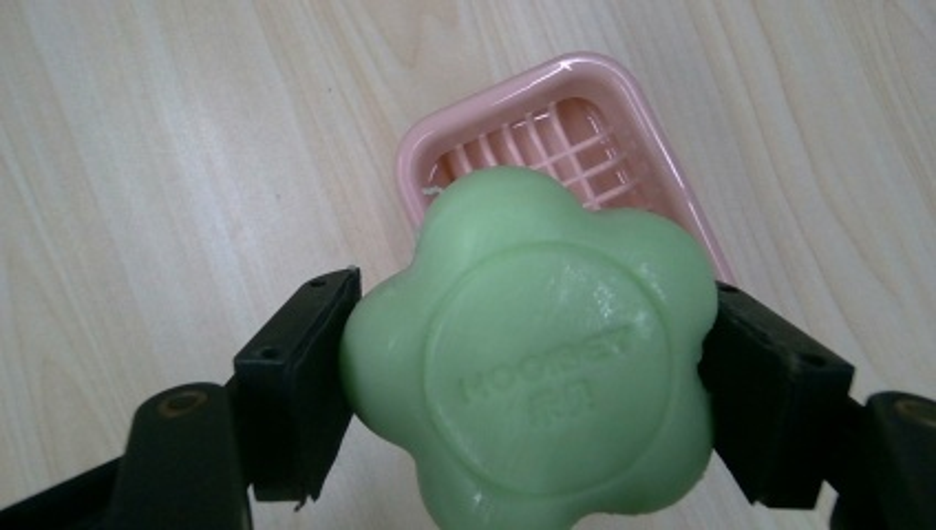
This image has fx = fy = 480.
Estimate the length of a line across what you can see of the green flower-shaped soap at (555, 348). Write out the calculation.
Physical span ≈ 5.8 cm
Edge pixels: (343, 348), (700, 348)
Apparent span = 700 − 343 = 357 px
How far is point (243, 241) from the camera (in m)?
0.18
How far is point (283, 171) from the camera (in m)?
0.18
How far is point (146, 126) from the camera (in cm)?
18.1
